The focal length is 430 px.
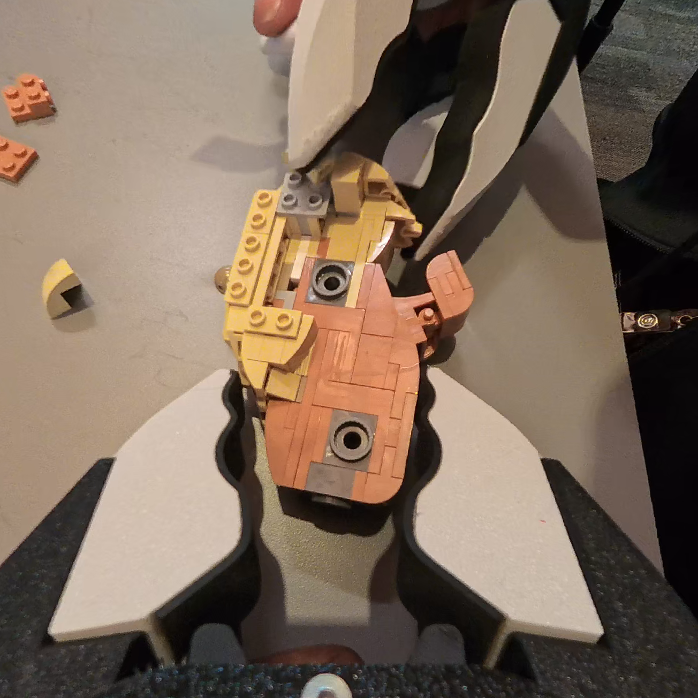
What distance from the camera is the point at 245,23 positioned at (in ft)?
0.801

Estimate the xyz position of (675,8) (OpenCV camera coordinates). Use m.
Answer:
(1.315, -1.347, 2.020)

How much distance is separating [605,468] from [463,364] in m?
0.067

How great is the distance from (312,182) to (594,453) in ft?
0.469

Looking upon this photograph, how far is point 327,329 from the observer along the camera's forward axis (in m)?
0.132

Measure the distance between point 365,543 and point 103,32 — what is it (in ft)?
0.862

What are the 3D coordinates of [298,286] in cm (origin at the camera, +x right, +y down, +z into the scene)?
(-1.6, -1.8, 13.9)

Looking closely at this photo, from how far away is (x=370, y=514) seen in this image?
144mm

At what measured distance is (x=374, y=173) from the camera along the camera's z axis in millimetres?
142

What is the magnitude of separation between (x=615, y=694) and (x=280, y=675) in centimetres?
4.2

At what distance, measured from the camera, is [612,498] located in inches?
6.29

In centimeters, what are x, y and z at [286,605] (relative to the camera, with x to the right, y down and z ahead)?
(-2.0, 8.2, 12.7)

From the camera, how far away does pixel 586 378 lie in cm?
18.2

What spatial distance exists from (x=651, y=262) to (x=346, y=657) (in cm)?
24.9

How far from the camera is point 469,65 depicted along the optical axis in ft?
0.538

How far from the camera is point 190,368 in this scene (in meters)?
0.158

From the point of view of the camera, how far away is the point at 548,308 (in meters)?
0.194
